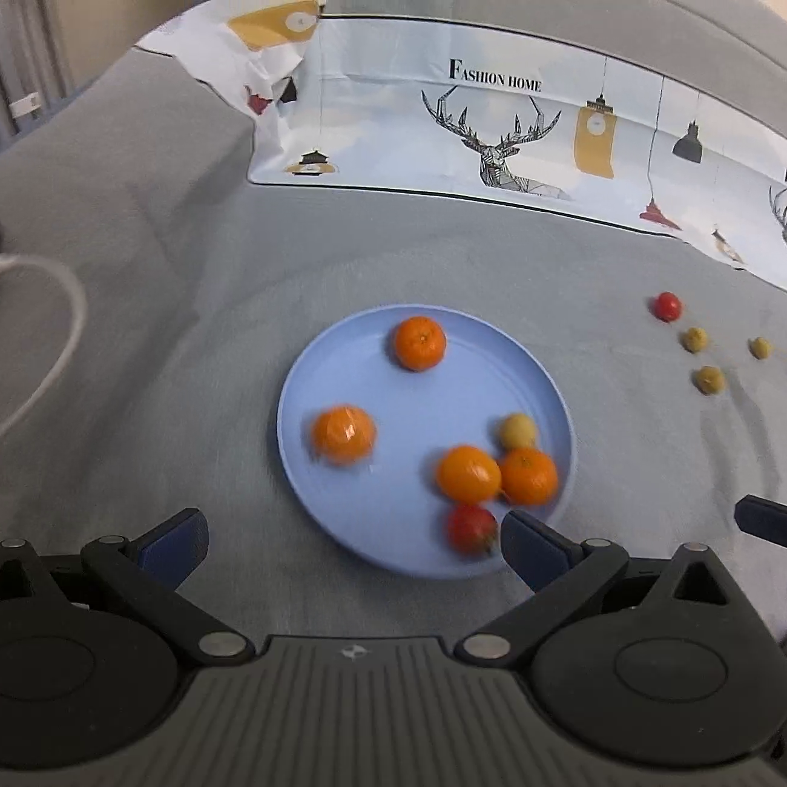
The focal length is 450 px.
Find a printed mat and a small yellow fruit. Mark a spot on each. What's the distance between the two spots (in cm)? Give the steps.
Printed mat: pixel (492, 139), depth ≈ 51.4 cm
Small yellow fruit: pixel (517, 430), depth ≈ 28.8 cm
Offset in the image plane ≈ 38.2 cm
Depth offset = 51.4 − 28.8 = 22.6 cm
Distance = √(offset in the image plane² + depth offset²) = √(38.2² + 22.6²) = 44.4 cm
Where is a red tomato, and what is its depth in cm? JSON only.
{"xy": [470, 528], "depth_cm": 24.5}
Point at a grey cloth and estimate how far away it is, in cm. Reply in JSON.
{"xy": [177, 253], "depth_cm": 29.3}
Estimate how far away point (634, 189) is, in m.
0.504
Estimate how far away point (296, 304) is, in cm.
35.9
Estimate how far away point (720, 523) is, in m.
0.266
